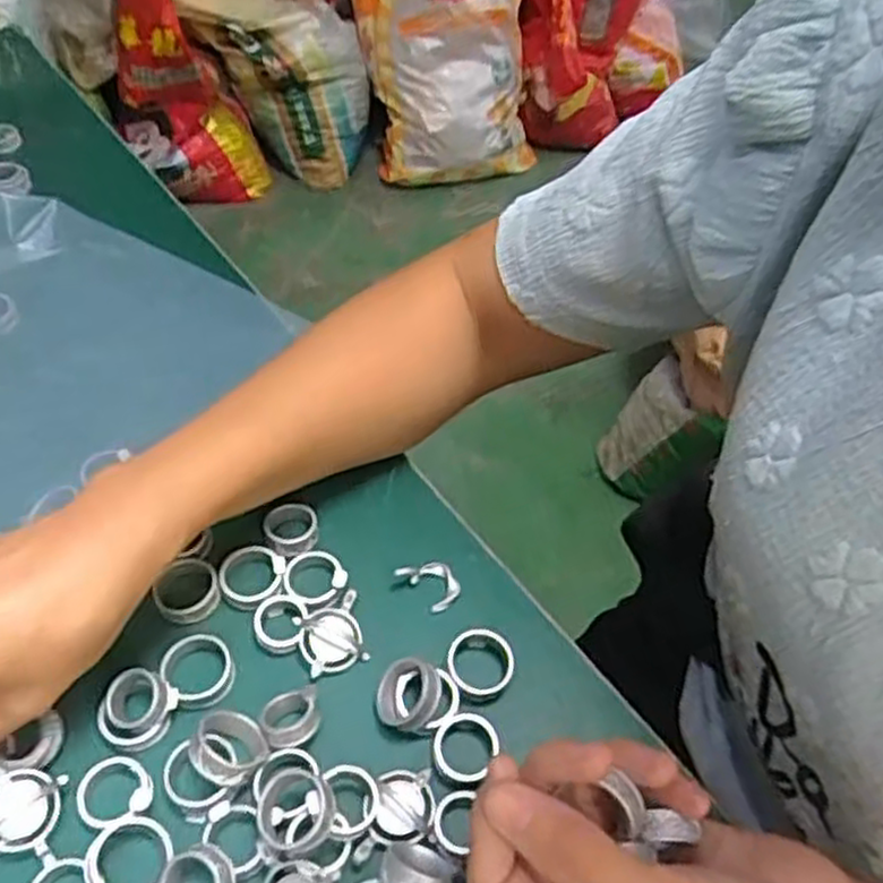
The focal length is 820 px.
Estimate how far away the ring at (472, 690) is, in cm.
33.4
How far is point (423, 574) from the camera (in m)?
0.353
